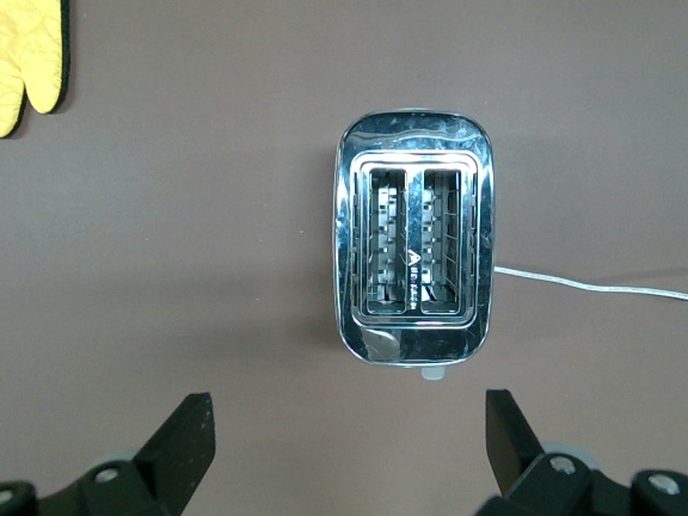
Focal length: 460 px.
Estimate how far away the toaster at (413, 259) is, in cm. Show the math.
True size ≈ 24.9 cm
Edge pixels: (413, 110), (413, 366)
Size in pixels = 366 - 110 = 256 px
Distance = focal length * true size / size in pixels = 460 * 24.9 / 256 = 44.7 cm
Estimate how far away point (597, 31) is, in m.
0.608
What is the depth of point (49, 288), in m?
0.627
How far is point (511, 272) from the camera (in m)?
0.628
